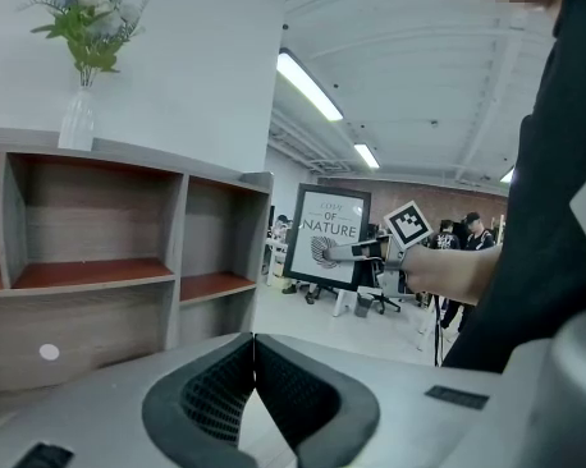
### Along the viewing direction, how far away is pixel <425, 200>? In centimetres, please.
approximately 447.1 centimetres

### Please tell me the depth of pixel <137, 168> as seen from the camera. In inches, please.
approximately 10.7 inches

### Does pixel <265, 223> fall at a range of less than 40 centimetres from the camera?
nope

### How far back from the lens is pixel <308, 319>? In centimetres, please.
approximately 231.3 centimetres

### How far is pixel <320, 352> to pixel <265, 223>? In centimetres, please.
approximately 47.3 centimetres

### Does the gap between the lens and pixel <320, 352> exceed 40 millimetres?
yep

